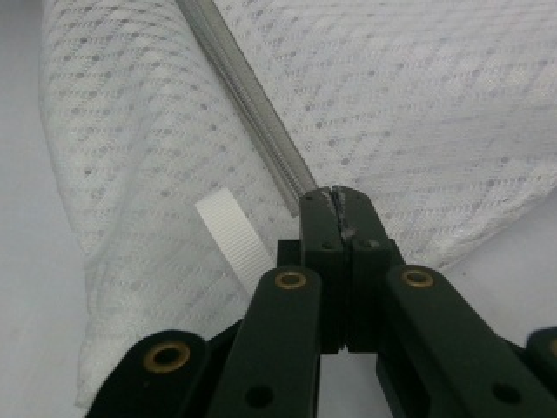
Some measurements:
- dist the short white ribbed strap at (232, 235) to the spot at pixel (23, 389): 8.9 centimetres
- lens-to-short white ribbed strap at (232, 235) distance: 9.0 centimetres
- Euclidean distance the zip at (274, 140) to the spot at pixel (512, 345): 9.7 centimetres
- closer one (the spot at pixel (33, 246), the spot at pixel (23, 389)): the spot at pixel (23, 389)
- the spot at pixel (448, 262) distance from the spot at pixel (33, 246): 14.3 centimetres
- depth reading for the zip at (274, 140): 13.4 centimetres
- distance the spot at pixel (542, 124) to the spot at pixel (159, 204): 11.6 centimetres
